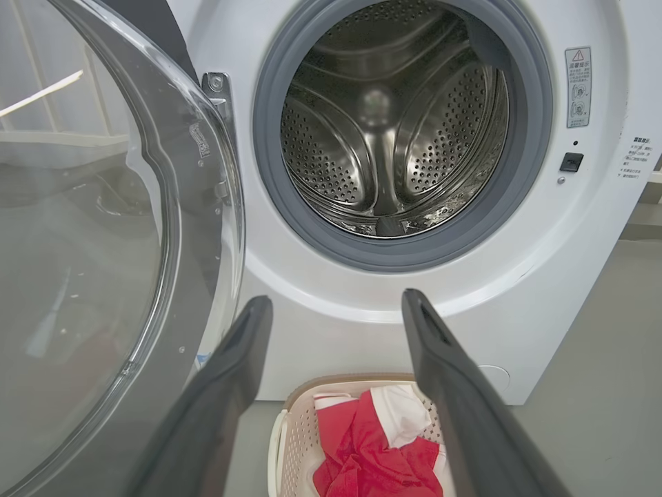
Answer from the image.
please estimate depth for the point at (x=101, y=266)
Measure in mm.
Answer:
239 mm
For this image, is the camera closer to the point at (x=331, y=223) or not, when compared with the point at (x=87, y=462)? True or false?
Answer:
False
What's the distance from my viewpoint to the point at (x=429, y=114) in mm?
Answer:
666 mm
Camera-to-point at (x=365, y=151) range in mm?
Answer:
712 mm
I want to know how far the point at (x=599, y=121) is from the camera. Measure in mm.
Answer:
346 mm
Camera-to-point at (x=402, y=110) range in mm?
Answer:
664 mm
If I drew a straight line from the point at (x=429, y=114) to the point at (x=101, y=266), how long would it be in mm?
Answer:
624 mm
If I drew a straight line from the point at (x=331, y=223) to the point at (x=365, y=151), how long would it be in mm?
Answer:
306 mm
